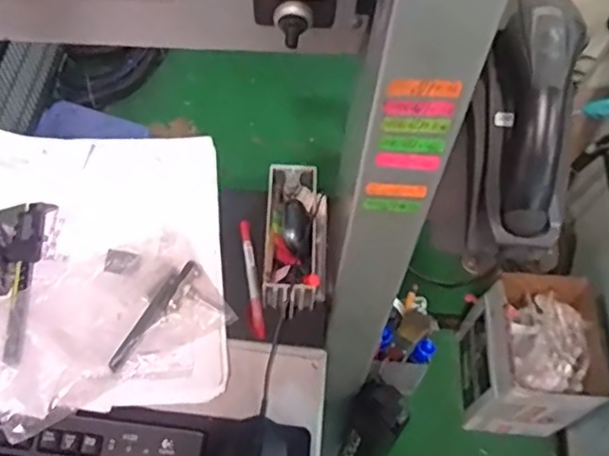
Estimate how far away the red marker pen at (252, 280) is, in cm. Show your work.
Opposite edges: (244, 220), (259, 339)
Actual span across the view ≈ 12.7 cm
Apparent span = √((259 - 244)² + (339 - 220)²) = 120 px
Focal length ≈ 620 px
Distance from the camera = focal length × actual span / apparent span = 620 × 12.7 / 120 = 65.6 cm
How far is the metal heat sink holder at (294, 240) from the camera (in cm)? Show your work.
Opposite edges: (297, 164), (291, 318)
Actual span across the view ≈ 15.9 cm
Apparent span = √((297 - 291)² + (318 - 164)²) = 154 px
Distance from the camera = focal length × actual span / apparent span = 620 × 15.9 / 154 = 64.0 cm
